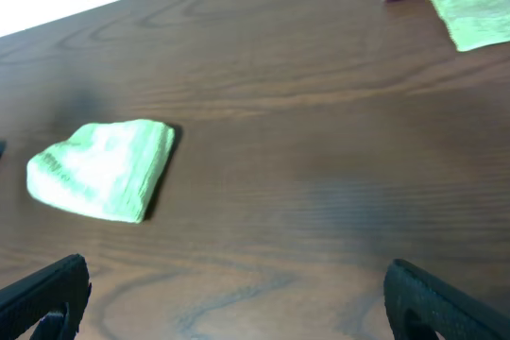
| sideways alignment to the light green cloth seen at (92, 176) | Left by 16 cm. |
